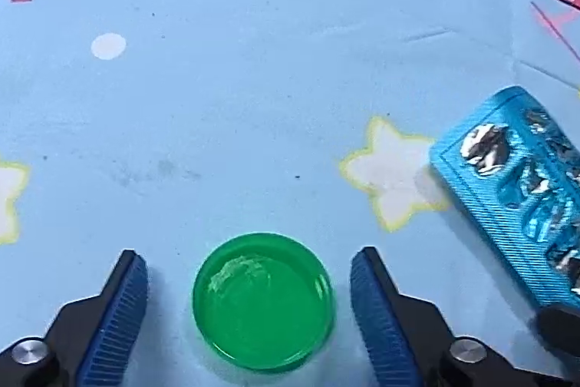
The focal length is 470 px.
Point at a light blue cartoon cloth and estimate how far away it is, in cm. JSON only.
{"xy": [222, 28], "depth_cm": 17.6}
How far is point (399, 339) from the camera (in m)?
0.08
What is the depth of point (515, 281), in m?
0.13
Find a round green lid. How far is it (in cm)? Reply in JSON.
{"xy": [261, 299], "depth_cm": 12.2}
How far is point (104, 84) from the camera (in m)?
0.16
